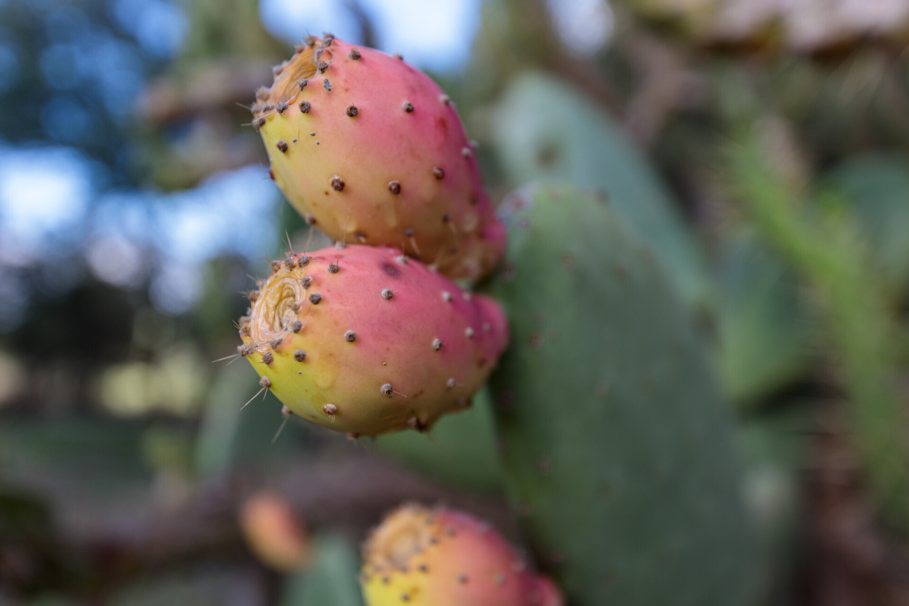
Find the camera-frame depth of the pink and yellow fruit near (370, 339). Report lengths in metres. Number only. 0.192
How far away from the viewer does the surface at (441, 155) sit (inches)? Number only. 8.6
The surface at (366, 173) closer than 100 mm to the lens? no
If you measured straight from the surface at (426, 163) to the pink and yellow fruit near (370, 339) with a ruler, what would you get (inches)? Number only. 2.2
